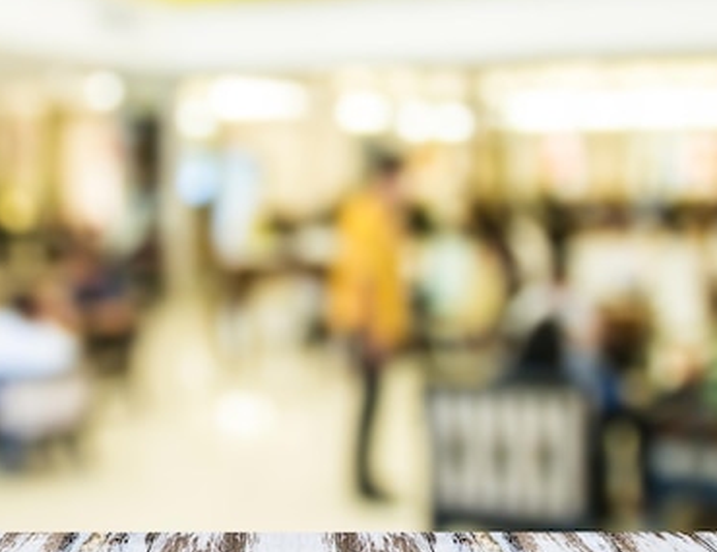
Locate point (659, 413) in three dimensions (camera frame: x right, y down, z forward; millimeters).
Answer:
(1186, 544, 5482)

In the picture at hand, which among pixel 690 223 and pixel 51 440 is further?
pixel 690 223

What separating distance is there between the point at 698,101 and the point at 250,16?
529cm

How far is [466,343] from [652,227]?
4.19 m

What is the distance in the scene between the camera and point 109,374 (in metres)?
8.89

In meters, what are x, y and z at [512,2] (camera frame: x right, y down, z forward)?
(1.38, -2.45, 12.58)

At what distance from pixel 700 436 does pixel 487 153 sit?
11.8m

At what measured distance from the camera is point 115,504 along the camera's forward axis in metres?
6.60

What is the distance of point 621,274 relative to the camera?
9908mm

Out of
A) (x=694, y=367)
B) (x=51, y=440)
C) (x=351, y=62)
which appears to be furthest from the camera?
(x=351, y=62)

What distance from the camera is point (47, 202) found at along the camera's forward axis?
17539mm

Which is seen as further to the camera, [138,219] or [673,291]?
[138,219]

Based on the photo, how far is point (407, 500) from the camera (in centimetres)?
670

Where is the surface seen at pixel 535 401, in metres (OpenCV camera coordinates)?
(0.66, 0.47, 5.12)

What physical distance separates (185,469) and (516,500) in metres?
2.70

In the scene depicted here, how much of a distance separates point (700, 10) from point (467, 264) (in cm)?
293

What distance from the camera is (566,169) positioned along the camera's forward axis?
16.7 meters

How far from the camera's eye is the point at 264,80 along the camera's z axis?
15.1 metres

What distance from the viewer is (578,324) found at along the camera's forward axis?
6.52 metres

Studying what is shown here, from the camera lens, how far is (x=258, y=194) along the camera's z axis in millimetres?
18231

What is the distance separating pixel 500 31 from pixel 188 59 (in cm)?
312

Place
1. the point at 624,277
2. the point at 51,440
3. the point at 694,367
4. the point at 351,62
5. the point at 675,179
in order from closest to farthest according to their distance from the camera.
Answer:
the point at 694,367 → the point at 51,440 → the point at 624,277 → the point at 351,62 → the point at 675,179

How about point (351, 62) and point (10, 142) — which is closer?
point (351, 62)
